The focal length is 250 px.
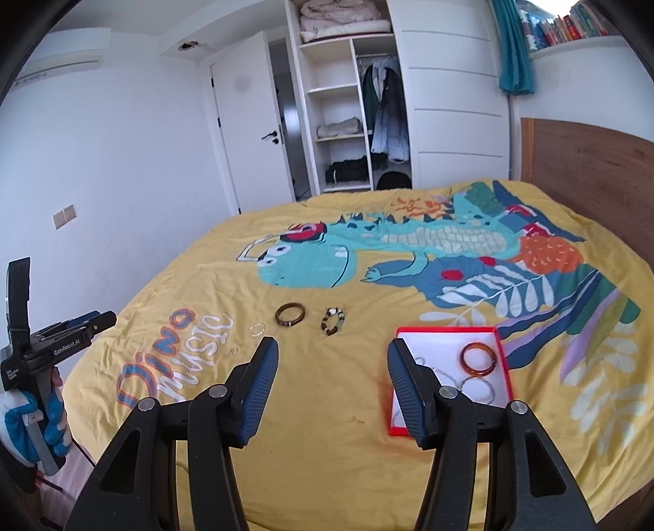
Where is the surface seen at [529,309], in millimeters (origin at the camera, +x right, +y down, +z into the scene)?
(455, 70, 454)

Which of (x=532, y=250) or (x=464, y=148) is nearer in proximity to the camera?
(x=532, y=250)

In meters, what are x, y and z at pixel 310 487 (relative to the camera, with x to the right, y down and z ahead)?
(-0.032, 0.296, 0.266)

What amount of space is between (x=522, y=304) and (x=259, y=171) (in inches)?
85.31

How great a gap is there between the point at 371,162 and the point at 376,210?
71.8 cm

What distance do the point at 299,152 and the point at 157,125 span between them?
1293 mm

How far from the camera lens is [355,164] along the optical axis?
169.1 centimetres

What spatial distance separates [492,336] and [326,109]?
2094 millimetres

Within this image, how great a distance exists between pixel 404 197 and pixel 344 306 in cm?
83.2

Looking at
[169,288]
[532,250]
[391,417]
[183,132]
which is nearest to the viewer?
[391,417]

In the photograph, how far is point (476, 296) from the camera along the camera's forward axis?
0.533 m

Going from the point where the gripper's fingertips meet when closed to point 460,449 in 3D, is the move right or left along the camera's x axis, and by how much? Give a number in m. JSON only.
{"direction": "right", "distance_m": 0.032}

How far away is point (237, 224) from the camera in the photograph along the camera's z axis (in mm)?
1297

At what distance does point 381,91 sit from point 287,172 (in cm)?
97.7

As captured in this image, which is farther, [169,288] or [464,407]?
[169,288]

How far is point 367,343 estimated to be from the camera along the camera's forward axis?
493mm

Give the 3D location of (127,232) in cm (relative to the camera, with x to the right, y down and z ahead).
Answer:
(-143.4, -32.7, 130.7)

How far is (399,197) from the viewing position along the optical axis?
4.000 ft

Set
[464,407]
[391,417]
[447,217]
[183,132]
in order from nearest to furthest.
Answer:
[464,407] < [391,417] < [447,217] < [183,132]

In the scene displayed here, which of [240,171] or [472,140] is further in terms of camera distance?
[240,171]

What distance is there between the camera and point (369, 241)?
851mm

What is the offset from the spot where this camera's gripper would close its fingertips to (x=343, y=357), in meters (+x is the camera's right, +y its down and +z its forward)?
(0.019, 0.116, 0.345)

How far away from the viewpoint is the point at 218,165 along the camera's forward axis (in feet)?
7.308

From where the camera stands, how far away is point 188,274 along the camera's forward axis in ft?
2.858

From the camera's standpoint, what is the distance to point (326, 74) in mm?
1610

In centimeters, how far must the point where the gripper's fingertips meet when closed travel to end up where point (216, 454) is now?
8.8

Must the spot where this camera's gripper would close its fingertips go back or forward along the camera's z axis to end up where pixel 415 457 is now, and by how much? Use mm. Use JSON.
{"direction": "forward", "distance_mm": 152}
